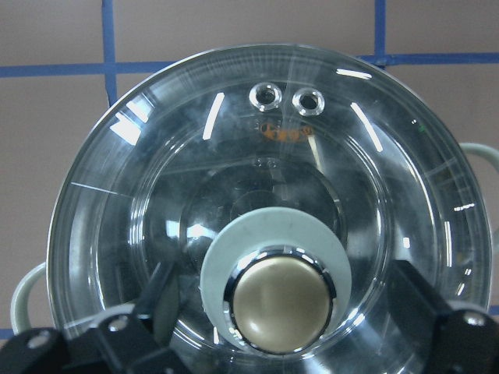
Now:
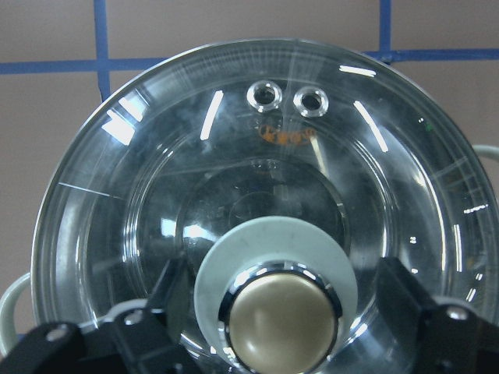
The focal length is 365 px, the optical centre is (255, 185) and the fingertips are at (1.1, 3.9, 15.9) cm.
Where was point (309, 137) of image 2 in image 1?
[307, 136]
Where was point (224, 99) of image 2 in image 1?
[228, 100]
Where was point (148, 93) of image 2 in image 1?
[154, 96]
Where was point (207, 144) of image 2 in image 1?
[212, 141]
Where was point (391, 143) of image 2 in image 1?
[384, 141]
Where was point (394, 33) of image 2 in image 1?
[388, 39]
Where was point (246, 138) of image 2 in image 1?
[248, 137]
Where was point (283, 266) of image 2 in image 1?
[283, 250]
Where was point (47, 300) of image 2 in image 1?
[62, 287]
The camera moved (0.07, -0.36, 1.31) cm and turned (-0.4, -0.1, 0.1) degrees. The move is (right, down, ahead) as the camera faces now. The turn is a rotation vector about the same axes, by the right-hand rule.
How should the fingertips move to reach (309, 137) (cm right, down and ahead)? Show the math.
Match in image 1: (307, 136)
Lens distortion: small
Without the rotation = (307, 136) rotated by (0.4, 0.1, -0.1) degrees = (308, 133)
Parallax in y = 133 − 137 = -4 px, too small to triangulate
Depth ≈ 18.6 cm
Right of the camera = (x − centre x) × depth / focal length = (309 − 255) × 18.6 / 365 = 2.8 cm
Down from the camera = (y − centre y) × depth / focal length = (137 − 185) × 18.6 / 365 = -2.4 cm
From the fingertips = (right, down, depth) − fingertips = (2.8, -2.4, 18.6) − (1.1, 3.9, 15.9) = (1.7, -6.3, 2.7) cm
Between the fingers? no
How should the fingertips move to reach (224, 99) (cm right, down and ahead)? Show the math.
Match in image 1: (228, 100)
Lens distortion: small
Without the rotation = (228, 100) rotated by (0.4, 0.1, -0.1) degrees = (228, 97)
Parallax in x = 228 − 224 = 4 px, too small to triangulate
Depth ≈ 18.1 cm
Right of the camera = (x − centre x) × depth / focal length = (224 − 255) × 18.1 / 365 = -1.5 cm
Down from the camera = (y − centre y) × depth / focal length = (99 − 185) × 18.1 / 365 = -4.3 cm
From the fingertips = (right, down, depth) − fingertips = (-1.5, -4.3, 18.1) − (1.1, 3.9, 15.9) = (-2.6, -8.2, 2.2) cm
Between the fingers? no
